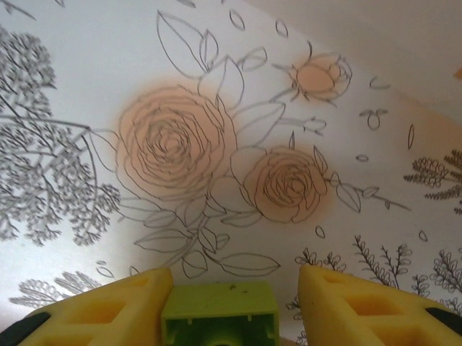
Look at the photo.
How far must the arm move sideways so the gripper is aligned with the light green brick at (221, 311)? (in mm)
4 mm left
